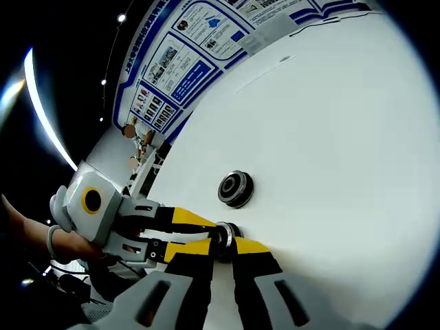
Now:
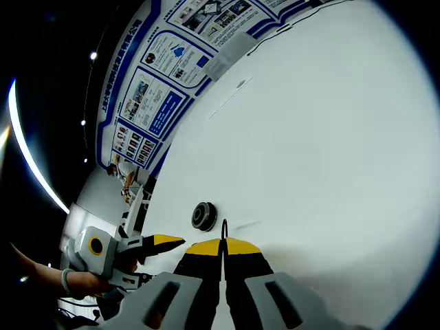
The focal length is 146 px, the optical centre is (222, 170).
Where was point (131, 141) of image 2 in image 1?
[151, 104]
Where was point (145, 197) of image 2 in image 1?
[156, 162]
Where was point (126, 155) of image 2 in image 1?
[144, 117]
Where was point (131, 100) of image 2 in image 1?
[157, 63]
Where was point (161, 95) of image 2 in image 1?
[189, 63]
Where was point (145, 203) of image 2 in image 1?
[155, 167]
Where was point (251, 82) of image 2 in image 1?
[297, 58]
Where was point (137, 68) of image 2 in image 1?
[168, 33]
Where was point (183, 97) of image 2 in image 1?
[211, 68]
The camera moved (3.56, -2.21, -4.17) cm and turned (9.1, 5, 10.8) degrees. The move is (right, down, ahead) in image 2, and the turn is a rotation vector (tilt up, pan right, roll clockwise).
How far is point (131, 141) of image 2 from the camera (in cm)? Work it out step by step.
Match in image 1: (151, 104)
Lens distortion: too large to triangulate
Depth ≈ 274.7 cm
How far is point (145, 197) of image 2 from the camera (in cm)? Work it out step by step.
Match in image 1: (156, 162)
Lens distortion: too large to triangulate
Depth ≈ 204.1 cm
